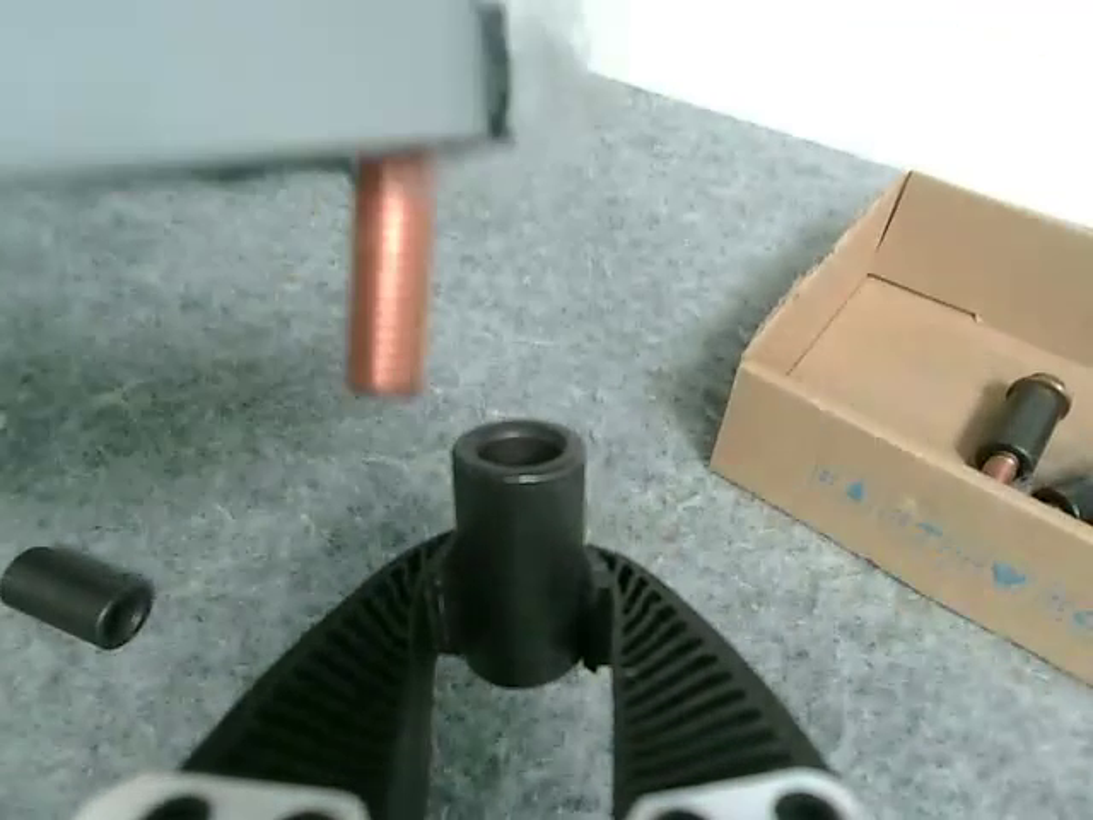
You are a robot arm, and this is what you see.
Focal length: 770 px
Operator: Which side of the spare sleeve at pixel (77,595) would I tap, right or left as seen in the image, to move it farther from the black sleeve at pixel (518,540)?
Robot: right
Operator: After the wrist spins the camera half a turn around its viewing axis, where would the black sleeve at pixel (518,540) be relative to the spare sleeve at pixel (77,595): left or right?
Robot: left
Operator: Suppose the lens is sharp at the distance of the black sleeve at pixel (518,540). Is the spare sleeve at pixel (77,595) blurry from being in front of the focus or behind the focus?
Robot: behind the focus
Operator: Is the sign of range_to(the spare sleeve at pixel (77,595)) minus range_to(the black sleeve at pixel (518,540)) negative or positive?
Robot: positive
